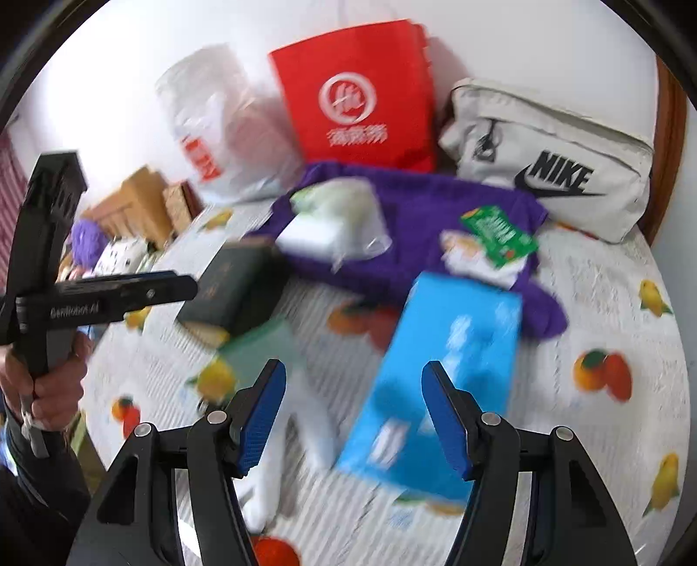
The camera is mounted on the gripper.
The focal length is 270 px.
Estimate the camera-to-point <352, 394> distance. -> 8.6 inches
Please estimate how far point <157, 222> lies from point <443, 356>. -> 41.8 inches
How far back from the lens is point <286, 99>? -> 13.8 inches
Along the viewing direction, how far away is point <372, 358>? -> 9.3 inches
